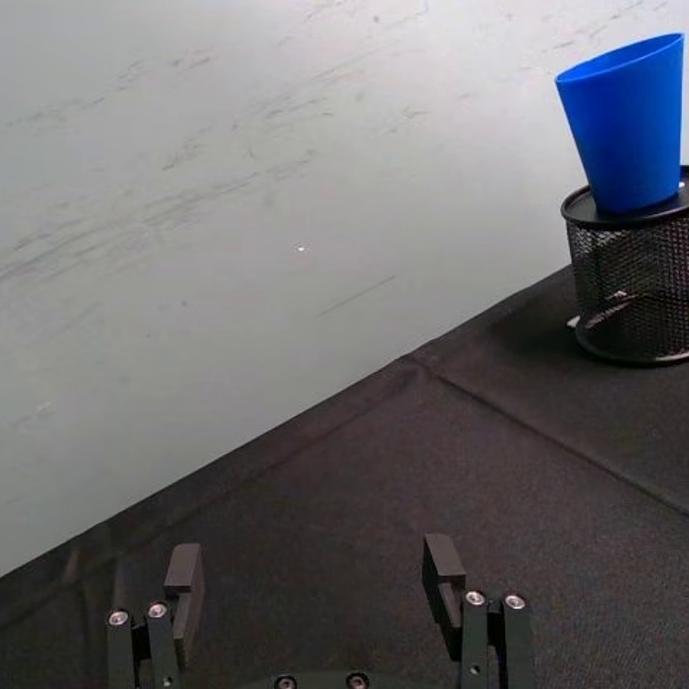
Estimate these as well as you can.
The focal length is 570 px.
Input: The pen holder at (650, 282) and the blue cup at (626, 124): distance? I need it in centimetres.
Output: 9.1 centimetres
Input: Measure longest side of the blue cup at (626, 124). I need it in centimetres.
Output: 9.6 centimetres
